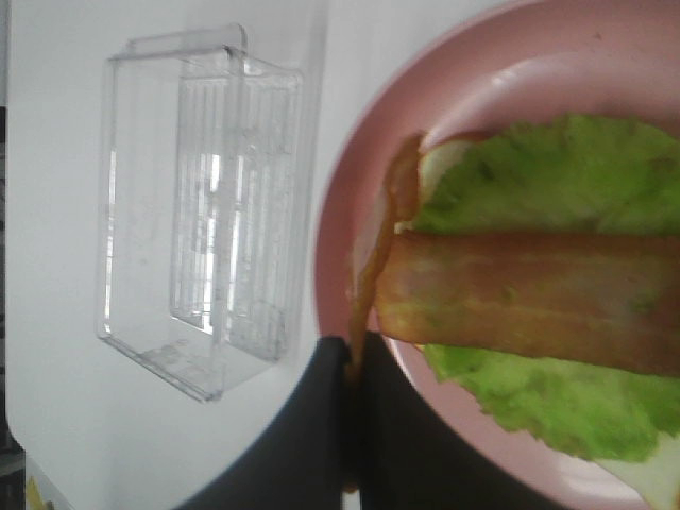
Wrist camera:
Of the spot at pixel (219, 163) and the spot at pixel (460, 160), the spot at pixel (460, 160) is higher.
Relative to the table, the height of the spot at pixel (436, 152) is 2.0 centimetres.
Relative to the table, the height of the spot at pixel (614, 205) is 3.0 centimetres.
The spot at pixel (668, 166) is 3.2 centimetres above the table.
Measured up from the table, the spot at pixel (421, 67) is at 2.7 centimetres.
